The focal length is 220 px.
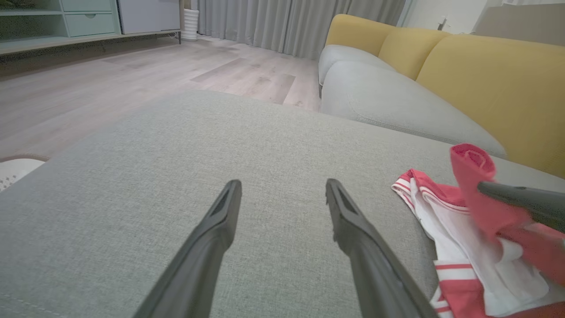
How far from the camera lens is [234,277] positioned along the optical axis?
6.83 inches

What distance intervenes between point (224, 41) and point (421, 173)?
12.500 ft

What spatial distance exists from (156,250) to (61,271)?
0.226 ft

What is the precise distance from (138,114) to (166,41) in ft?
9.50

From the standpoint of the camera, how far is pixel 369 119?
2.132ft

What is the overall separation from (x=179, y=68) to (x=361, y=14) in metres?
2.71

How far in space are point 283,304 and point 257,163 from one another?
0.531 feet

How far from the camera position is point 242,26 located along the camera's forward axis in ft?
11.00

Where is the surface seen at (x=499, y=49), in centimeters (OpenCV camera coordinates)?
(91.1, -49.9, 84.6)

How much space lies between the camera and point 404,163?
33.6cm

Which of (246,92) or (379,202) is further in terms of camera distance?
(246,92)

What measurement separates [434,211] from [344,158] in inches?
5.12

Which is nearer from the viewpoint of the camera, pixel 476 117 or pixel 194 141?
pixel 194 141

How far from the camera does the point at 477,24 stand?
1405 mm

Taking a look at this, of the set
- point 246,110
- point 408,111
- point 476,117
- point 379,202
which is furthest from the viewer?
point 476,117

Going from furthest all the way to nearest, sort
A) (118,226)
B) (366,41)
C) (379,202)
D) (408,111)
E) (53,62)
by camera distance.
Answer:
1. (366,41)
2. (53,62)
3. (408,111)
4. (379,202)
5. (118,226)

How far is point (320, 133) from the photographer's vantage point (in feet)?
1.23

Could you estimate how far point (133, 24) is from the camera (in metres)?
1.82

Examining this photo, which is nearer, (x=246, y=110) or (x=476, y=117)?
(x=246, y=110)

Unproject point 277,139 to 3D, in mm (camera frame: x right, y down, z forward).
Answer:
(-7, -45, 333)

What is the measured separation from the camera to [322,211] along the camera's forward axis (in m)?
0.23

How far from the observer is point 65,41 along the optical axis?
133.3 cm

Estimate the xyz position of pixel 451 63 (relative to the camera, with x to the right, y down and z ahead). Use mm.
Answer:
(925, -575, 1135)
